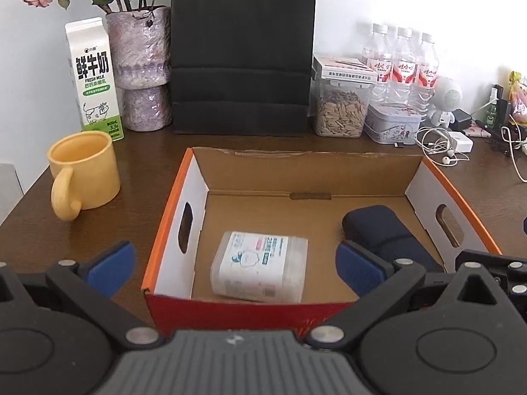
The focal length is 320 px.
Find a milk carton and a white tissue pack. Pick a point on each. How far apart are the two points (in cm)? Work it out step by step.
Milk carton: at (94, 80), depth: about 50.1 cm
White tissue pack: at (260, 266), depth: about 26.5 cm
Offset in the image plane: about 35.8 cm
Depth offset = 50.1 - 26.5 = 23.6 cm
Distance = sqrt(offset in the image plane^2 + depth offset^2) = sqrt(35.8^2 + 23.6^2) = 42.9 cm
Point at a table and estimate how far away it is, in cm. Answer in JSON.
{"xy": [136, 154], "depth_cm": 53.0}
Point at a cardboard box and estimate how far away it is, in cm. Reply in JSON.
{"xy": [306, 175], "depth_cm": 41.0}
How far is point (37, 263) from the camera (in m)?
0.305
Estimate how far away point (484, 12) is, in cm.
53.4
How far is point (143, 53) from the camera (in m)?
0.520
